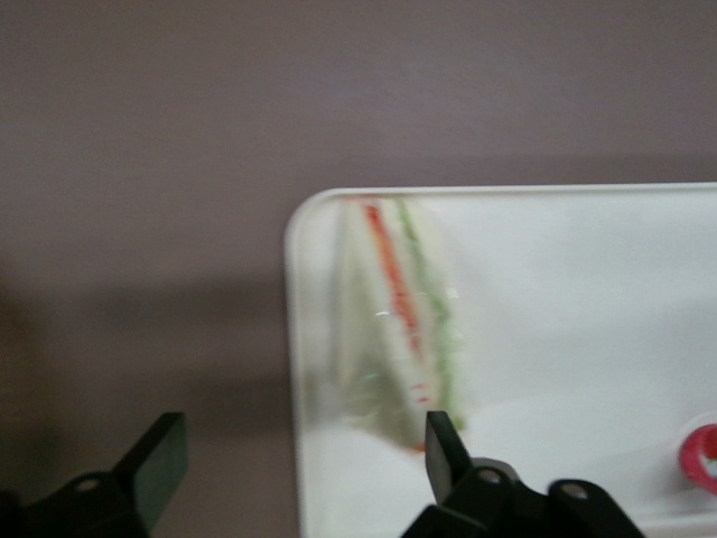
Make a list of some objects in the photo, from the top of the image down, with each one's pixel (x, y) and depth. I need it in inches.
1. white tray: [588, 314], 11.8 in
2. wrapped sandwich: [399, 339], 11.5 in

